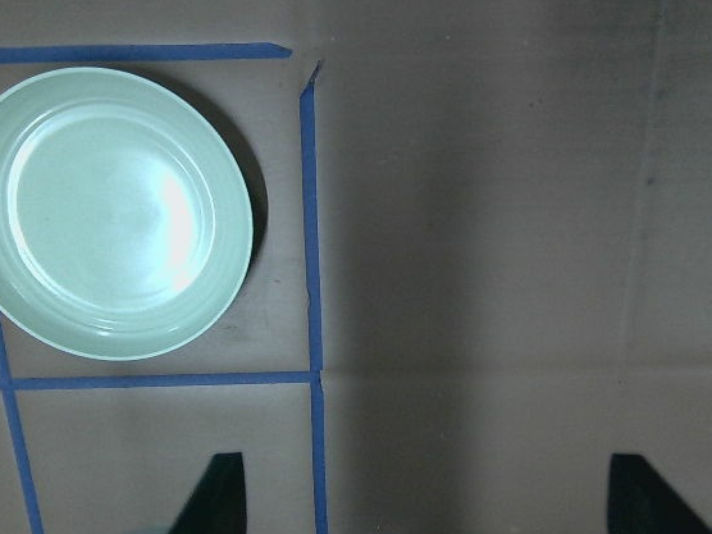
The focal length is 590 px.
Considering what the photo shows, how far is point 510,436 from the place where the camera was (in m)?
0.479

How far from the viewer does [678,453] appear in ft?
1.595

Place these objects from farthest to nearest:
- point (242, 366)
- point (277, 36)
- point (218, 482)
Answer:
point (242, 366)
point (277, 36)
point (218, 482)

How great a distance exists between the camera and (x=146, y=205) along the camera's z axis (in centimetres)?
42.4

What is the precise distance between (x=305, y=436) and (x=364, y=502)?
7.9cm

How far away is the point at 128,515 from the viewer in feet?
1.620

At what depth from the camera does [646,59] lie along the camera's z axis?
0.409 metres

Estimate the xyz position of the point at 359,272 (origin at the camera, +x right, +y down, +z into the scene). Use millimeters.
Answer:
(2, 4, 443)

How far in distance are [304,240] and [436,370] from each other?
0.146 m

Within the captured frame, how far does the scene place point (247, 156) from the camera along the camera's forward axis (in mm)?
420

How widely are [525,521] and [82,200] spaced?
17.15 inches

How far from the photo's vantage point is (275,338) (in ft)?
1.494

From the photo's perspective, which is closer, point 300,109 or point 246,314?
point 300,109

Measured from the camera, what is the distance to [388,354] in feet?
1.508

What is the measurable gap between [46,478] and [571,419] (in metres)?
0.429

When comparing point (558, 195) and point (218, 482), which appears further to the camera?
point (558, 195)

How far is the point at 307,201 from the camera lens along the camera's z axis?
428 millimetres

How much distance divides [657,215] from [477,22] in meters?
0.193

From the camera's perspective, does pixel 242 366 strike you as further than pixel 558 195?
Yes

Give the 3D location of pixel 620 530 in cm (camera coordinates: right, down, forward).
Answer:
(6.2, 6.2, 13.7)

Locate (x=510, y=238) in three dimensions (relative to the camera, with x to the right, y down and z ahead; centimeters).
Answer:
(11.4, -2.1, 43.7)

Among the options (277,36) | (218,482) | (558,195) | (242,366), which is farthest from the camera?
(242,366)

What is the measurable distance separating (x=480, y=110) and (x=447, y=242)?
0.096 meters
